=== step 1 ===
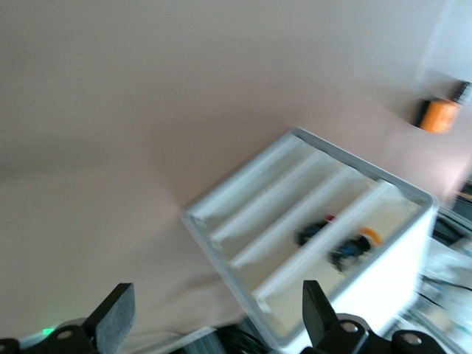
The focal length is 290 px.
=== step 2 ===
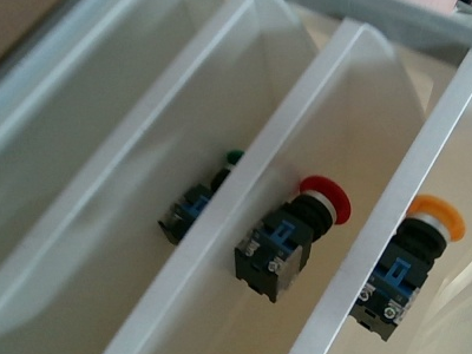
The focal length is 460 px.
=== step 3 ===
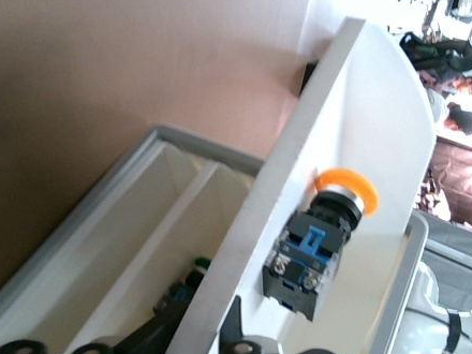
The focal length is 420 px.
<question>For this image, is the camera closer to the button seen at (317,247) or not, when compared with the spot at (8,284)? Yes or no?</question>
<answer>Yes</answer>
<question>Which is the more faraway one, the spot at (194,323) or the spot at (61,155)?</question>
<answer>The spot at (61,155)</answer>
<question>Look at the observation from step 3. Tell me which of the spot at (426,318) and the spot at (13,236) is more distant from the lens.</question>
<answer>The spot at (426,318)</answer>
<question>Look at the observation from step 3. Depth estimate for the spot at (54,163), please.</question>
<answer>34.5 cm</answer>
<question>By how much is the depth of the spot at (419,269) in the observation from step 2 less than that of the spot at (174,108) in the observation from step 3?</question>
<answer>25.5 cm</answer>
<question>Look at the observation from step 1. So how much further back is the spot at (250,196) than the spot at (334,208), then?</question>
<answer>7.3 cm</answer>
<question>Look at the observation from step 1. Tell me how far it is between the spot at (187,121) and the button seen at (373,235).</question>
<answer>33.3 cm</answer>
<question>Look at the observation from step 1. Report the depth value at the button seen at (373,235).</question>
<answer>43.0 cm</answer>
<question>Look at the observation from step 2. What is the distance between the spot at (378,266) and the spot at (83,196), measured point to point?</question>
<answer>14.1 cm</answer>
